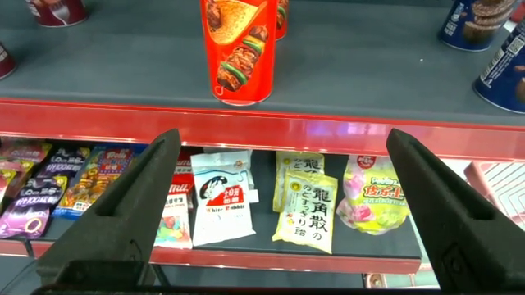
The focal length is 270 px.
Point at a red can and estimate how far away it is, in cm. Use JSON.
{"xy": [239, 20], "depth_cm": 20.6}
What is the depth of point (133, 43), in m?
0.36
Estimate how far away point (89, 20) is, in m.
0.41
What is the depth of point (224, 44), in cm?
22.4
